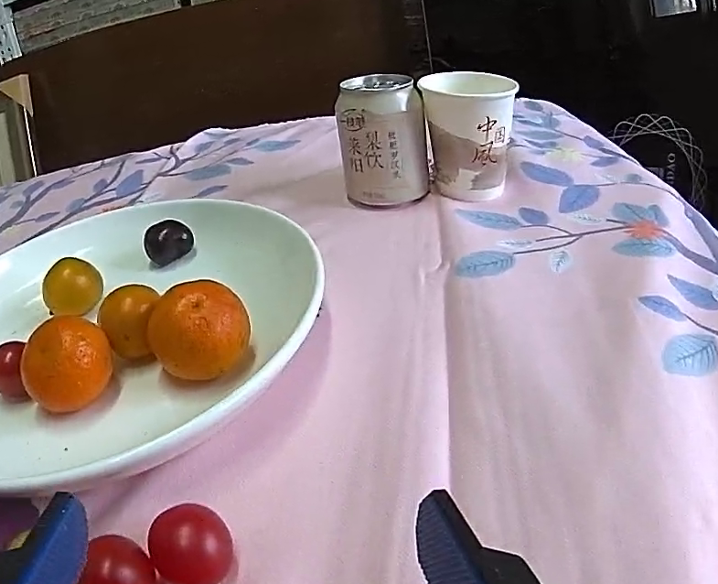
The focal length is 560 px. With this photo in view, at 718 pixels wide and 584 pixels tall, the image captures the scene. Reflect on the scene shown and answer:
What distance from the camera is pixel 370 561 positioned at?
178mm

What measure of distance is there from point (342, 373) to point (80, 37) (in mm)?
1130

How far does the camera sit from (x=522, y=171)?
43.3cm

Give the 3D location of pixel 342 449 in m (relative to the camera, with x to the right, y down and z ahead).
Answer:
(-0.006, 0.064, 0.223)

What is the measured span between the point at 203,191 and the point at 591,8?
0.920 m

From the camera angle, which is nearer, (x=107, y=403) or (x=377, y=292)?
(x=107, y=403)

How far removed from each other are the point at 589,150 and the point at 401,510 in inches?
15.26

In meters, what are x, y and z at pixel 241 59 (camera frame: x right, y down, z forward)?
(-0.224, -0.484, 1.080)

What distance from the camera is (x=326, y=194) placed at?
17.54 inches

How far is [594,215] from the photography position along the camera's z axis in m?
0.358

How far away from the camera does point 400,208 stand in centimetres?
41.2

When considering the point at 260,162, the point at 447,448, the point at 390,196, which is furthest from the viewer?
the point at 260,162

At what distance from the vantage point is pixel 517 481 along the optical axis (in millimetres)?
199

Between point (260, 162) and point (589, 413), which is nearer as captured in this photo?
point (589, 413)

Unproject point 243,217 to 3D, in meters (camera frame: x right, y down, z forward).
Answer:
(-0.073, -0.049, 0.357)

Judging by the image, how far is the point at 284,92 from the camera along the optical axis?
1116 mm

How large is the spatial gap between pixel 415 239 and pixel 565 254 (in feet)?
0.324

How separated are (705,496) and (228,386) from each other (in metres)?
0.211

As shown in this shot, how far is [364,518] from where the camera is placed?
0.637 ft

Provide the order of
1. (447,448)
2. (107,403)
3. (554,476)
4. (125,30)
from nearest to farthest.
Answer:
(554,476)
(447,448)
(107,403)
(125,30)

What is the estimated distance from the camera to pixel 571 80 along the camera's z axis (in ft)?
3.381

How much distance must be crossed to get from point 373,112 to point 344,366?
195mm

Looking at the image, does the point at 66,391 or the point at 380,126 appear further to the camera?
the point at 380,126
